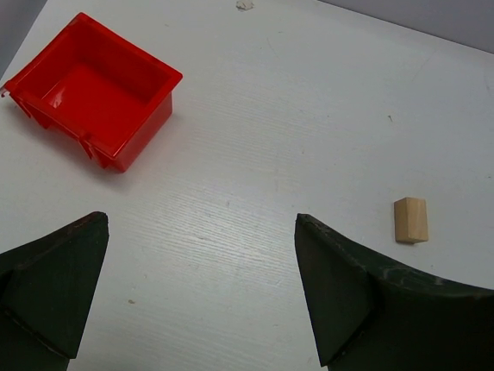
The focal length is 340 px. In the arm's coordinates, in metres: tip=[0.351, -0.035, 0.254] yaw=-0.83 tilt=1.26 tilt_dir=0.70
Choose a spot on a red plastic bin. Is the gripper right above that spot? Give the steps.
Red plastic bin: pixel (94, 86)
Where the gripper would land: (178, 276)
Offset right in the image ≈ -0.119 m
Offset up in the image ≈ 0.233 m
Image right, in the arm's axes = (cos(yaw), sin(yaw)) = (cos(-0.83), sin(-0.83)) = (0.675, -0.738)
Image up, in the arm's axes = (-sin(yaw), cos(yaw)) = (0.738, 0.675)
Move = offset right * image right + offset up * image up = -0.119 * (0.675, -0.738) + 0.233 * (0.738, 0.675) = (0.092, 0.245) m
Target = tip + move = (0.351, -0.035) + (0.092, 0.245) = (0.443, 0.210) m
Distance to move = sqrt(0.092^2 + 0.245^2) = 0.262 m
Lined up (within 0.02 m)? 0.262 >= 0.02, so no
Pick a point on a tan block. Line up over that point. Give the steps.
Tan block: pixel (410, 210)
Where the gripper would land: (178, 276)
Offset right in the image ≈ 0.268 m
Offset up in the image ≈ 0.076 m
Image right, in the arm's axes = (cos(yaw), sin(yaw)) = (cos(-0.83), sin(-0.83)) = (0.675, -0.738)
Image up, in the arm's axes = (-sin(yaw), cos(yaw)) = (0.738, 0.675)
Move = offset right * image right + offset up * image up = 0.268 * (0.675, -0.738) + 0.076 * (0.738, 0.675) = (0.237, -0.146) m
Target = tip + move = (0.351, -0.035) + (0.237, -0.146) = (0.588, -0.181) m
Distance to move = sqrt(0.237^2 + (-0.146)^2) = 0.278 m
Lined up to begin with (within 0.02 m)? 0.278 >= 0.02, so no
